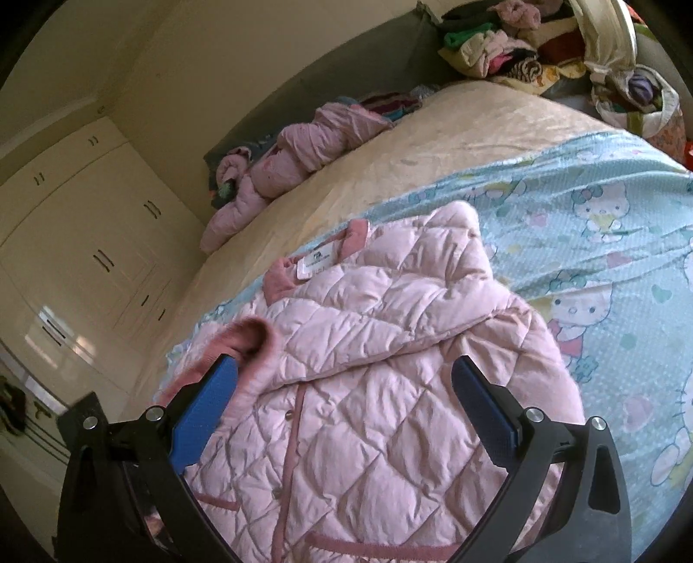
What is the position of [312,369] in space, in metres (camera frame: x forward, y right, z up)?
(0.288, -0.036, -0.096)

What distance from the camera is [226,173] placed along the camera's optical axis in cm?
149.1

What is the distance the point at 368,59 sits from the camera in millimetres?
1308

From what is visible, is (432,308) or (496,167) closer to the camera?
(432,308)

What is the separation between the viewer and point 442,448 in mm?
163

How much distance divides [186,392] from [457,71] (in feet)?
6.594

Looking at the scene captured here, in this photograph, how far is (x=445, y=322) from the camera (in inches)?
8.99

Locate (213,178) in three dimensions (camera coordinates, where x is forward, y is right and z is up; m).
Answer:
(1.610, -0.926, 0.750)

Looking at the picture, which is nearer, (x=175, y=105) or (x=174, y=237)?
(x=175, y=105)

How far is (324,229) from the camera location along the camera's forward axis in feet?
2.203

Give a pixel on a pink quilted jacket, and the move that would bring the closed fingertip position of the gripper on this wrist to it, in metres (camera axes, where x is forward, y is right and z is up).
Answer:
[390, 381], offset (0.111, 0.042, -0.057)

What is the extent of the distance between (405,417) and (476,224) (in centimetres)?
23.9

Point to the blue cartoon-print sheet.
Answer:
(607, 242)

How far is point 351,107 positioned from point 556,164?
98.7 centimetres

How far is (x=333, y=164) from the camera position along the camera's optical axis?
1.185 m

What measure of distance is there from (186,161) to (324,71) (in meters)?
1.663

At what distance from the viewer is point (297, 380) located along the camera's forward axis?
0.306 m

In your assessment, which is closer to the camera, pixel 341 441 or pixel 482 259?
pixel 341 441

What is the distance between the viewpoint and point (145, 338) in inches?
70.60
